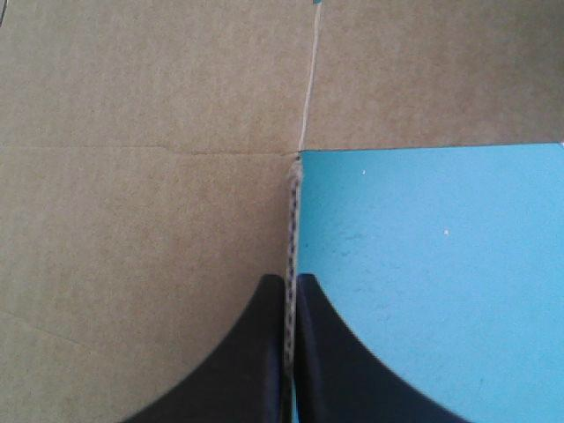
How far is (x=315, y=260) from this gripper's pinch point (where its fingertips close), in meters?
0.243

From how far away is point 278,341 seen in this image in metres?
0.089

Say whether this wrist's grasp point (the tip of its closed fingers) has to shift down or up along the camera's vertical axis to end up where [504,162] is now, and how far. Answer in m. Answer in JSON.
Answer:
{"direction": "up", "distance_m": 0.058}

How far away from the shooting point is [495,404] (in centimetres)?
33.9

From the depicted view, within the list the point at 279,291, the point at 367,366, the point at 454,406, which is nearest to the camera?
the point at 367,366

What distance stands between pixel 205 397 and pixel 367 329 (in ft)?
1.000

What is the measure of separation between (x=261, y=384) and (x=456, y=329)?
12.96 inches

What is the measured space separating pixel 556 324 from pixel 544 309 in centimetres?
1.5

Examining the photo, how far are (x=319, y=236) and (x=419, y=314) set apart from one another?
102 millimetres

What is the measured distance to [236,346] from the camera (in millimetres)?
83

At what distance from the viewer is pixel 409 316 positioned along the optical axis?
354 millimetres

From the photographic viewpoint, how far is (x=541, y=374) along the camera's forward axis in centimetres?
34.9

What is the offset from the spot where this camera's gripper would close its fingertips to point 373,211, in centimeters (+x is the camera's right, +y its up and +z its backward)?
(7.9, 1.5, -25.7)

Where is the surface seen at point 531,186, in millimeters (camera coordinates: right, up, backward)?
(226, 4, -396)

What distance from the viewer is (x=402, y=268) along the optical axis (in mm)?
366

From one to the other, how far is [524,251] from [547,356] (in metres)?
0.085

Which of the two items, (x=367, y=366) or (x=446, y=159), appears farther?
(x=446, y=159)

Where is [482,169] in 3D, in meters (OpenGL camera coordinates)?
(0.183, 0.019, -0.398)

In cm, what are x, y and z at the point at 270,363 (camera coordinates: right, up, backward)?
(-0.2, -3.1, -7.8)

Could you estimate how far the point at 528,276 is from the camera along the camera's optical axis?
0.372m

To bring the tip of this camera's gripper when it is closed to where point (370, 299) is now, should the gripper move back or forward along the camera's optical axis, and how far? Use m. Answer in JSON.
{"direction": "forward", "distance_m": 0.234}

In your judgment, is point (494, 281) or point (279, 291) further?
point (494, 281)

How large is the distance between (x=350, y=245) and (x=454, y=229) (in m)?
0.093

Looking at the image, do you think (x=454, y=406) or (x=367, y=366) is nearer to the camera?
(x=367, y=366)

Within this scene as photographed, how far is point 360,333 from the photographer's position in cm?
34.7

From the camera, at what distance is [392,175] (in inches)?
15.37

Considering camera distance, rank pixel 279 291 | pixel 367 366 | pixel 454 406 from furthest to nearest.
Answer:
pixel 454 406 > pixel 279 291 > pixel 367 366
